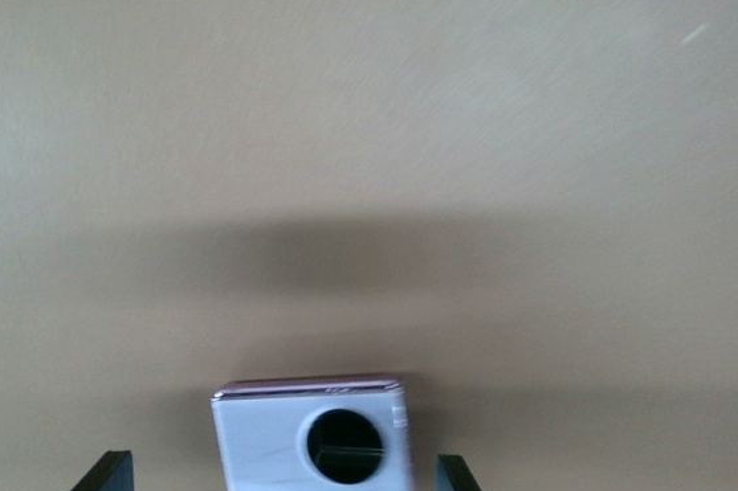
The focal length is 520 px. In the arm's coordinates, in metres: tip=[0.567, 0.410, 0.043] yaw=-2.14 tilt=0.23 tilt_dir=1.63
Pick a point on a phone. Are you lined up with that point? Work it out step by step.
Phone: at (317, 479)
Going straight down, the gripper lands at: (305, 419)
Offset right in the picture ≈ 0.004 m
Offset up in the picture ≈ -0.025 m
Picture right, in the arm's axes = (cos(yaw), sin(yaw)) = (cos(-2.14), sin(-2.14)) = (-0.539, -0.842)
Picture up, in the arm's axes = (-sin(yaw), cos(yaw)) = (0.842, -0.539)
Move = offset right × picture right + offset up × picture up = 0.004 × (-0.539, -0.842) + (-0.025) × (0.842, -0.539) = (-0.023, 0.010) m
Target = tip + move = (0.567, 0.410) + (-0.023, 0.010) = (0.544, 0.420) m
Length of the move = √((-0.023)² + 0.010²) = 0.025 m
Lined up (within 0.02 m)? 0.025 ≥ 0.02, so no
